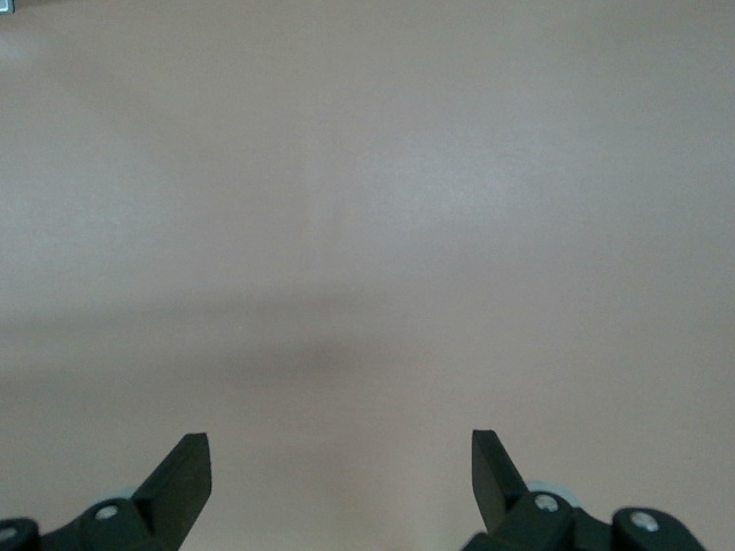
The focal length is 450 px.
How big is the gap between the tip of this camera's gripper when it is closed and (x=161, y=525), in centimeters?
6.5

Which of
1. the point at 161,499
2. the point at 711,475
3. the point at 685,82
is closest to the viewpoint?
the point at 161,499

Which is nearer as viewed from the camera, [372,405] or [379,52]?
[379,52]

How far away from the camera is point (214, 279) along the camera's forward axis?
0.675m

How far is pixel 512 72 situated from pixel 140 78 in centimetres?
54.1

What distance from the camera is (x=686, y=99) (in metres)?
0.623

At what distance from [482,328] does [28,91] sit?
2.513 feet

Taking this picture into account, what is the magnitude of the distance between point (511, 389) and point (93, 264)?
2.195ft

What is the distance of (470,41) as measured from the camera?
627mm

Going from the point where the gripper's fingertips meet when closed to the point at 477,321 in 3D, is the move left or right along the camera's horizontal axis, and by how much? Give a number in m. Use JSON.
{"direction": "right", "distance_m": 0.171}

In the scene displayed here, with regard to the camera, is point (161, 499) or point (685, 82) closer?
point (161, 499)

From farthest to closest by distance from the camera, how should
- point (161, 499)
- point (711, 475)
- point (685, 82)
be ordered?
point (711, 475) → point (685, 82) → point (161, 499)

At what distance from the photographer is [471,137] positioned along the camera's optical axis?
64.0 centimetres

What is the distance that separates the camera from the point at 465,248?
657 mm

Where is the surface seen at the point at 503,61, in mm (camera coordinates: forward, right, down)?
(628, 189, -307)

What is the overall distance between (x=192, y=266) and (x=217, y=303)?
2.66 inches

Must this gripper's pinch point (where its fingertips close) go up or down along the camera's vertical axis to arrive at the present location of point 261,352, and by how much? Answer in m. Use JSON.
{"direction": "down", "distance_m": 0.057}

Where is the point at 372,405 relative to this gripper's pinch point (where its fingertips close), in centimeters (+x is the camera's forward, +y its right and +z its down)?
(52.1, 1.4, 13.8)

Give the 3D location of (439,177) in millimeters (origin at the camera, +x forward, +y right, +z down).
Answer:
(648, 100, -146)

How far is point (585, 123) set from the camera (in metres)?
0.632

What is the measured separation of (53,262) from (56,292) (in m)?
0.047

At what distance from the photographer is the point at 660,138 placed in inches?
24.81

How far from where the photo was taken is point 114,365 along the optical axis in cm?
69.4

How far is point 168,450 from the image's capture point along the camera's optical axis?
70.4cm

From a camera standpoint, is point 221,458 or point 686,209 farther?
point 221,458

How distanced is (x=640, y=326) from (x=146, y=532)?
0.720 meters

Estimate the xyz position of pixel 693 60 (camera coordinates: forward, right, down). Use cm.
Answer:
(61.7, 45.2, -30.4)
